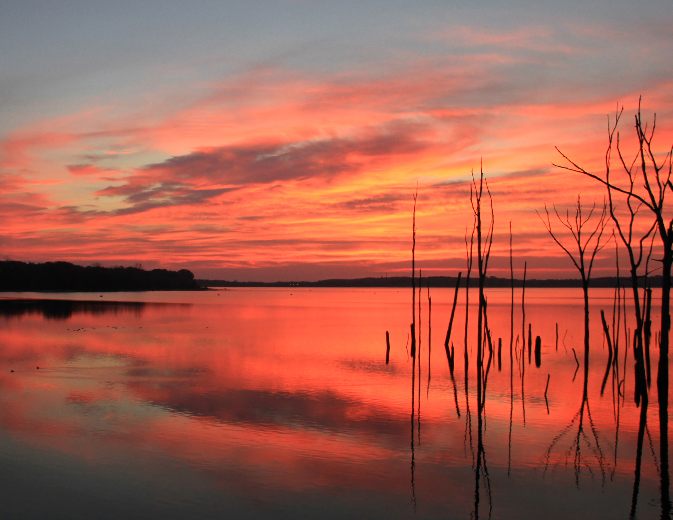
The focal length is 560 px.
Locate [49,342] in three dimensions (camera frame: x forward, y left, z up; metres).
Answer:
(23.89, 12.28, -3.57)

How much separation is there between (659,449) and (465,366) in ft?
28.8

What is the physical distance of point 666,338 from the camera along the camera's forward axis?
811 cm

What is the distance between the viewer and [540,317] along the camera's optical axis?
4511cm

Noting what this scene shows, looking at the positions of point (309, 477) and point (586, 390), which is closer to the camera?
point (309, 477)

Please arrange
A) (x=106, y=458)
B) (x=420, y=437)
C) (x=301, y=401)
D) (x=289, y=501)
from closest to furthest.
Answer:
(x=289, y=501) → (x=106, y=458) → (x=420, y=437) → (x=301, y=401)

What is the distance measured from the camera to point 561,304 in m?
69.7

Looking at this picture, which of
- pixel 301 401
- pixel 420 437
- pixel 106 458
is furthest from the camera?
pixel 301 401

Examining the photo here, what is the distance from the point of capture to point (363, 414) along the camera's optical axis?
39.5 feet

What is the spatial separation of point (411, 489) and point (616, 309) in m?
33.5

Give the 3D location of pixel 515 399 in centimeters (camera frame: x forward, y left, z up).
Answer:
(1385, -445, -348)

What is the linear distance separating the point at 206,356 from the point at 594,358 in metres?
14.7

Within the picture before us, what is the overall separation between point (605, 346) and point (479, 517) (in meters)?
20.7

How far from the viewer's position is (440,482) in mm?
7817

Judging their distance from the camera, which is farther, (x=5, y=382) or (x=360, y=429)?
(x=5, y=382)

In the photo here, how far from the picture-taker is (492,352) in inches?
823

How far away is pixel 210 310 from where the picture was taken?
56352 mm

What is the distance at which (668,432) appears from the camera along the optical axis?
10.7 m

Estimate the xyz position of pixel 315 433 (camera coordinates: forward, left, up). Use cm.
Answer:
(1027, 38, -321)

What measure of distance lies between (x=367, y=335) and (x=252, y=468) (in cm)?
2359

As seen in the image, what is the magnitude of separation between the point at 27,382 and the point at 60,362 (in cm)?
384

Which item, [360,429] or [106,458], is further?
[360,429]

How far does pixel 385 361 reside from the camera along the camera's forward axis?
68.3ft
